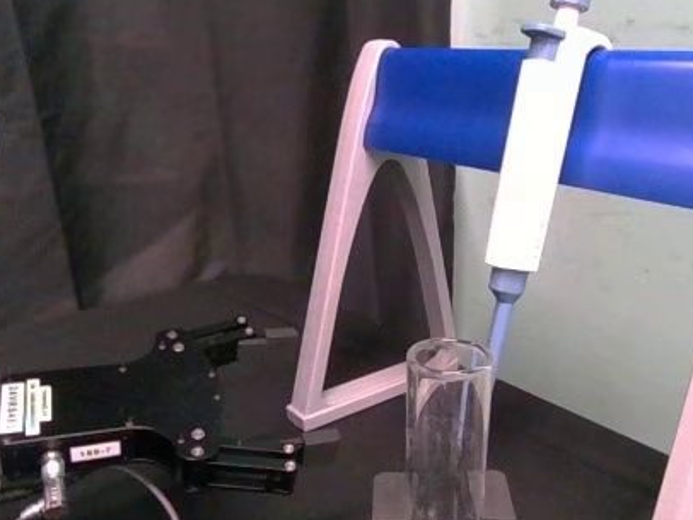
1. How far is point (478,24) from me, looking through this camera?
about 84.7 centimetres
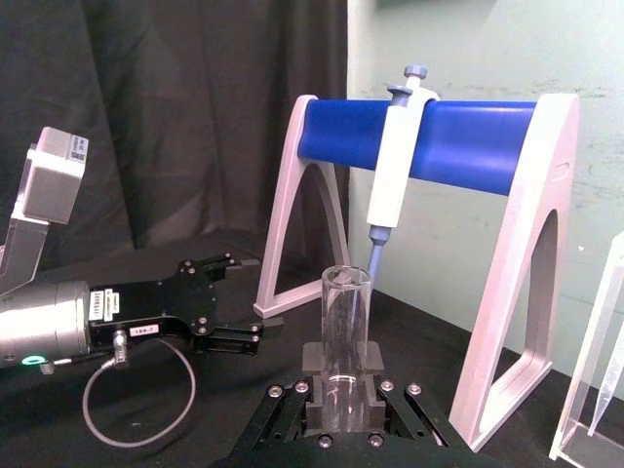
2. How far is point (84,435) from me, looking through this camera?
about 32.9 centimetres
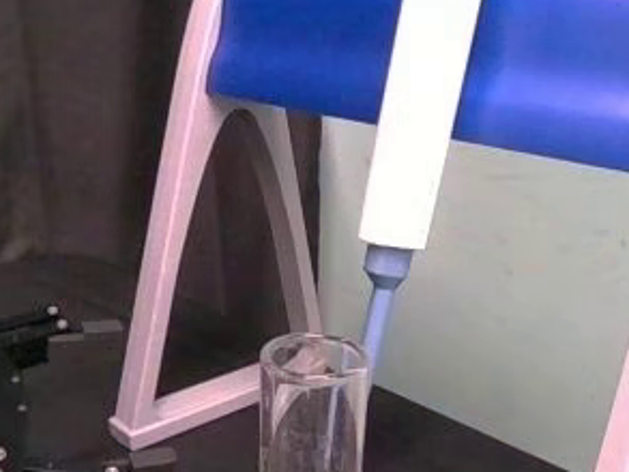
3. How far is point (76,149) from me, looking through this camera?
about 79.3 centimetres
